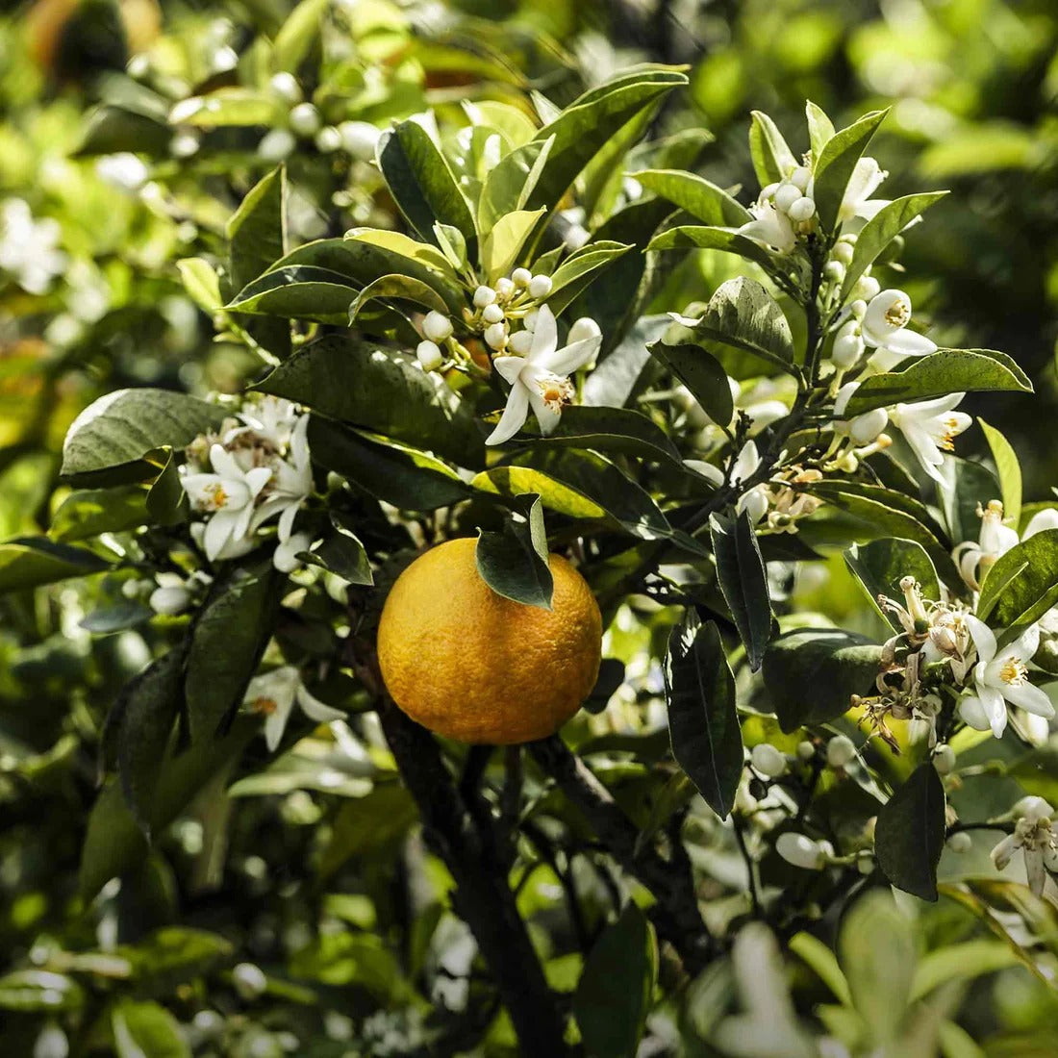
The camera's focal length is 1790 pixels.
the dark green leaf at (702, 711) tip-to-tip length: 2.6 inches
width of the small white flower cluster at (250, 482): 1.7 inches
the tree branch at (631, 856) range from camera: 26.3 inches
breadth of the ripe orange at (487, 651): 2.8 inches
